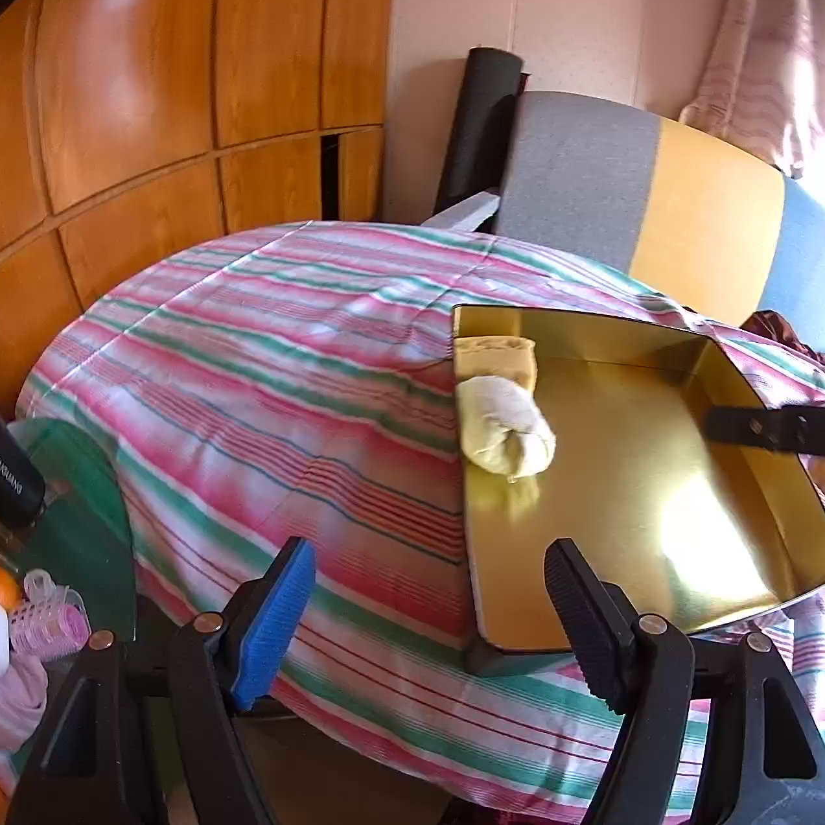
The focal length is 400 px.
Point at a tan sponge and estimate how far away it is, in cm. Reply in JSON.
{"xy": [499, 362], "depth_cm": 29.5}
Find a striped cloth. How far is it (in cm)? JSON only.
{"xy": [276, 385], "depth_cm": 31.9}
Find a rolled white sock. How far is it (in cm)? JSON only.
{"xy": [506, 430], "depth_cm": 23.4}
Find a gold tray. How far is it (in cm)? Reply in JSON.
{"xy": [755, 560], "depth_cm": 21.4}
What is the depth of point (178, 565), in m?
0.200
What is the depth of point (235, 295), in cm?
43.5
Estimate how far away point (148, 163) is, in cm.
45.6
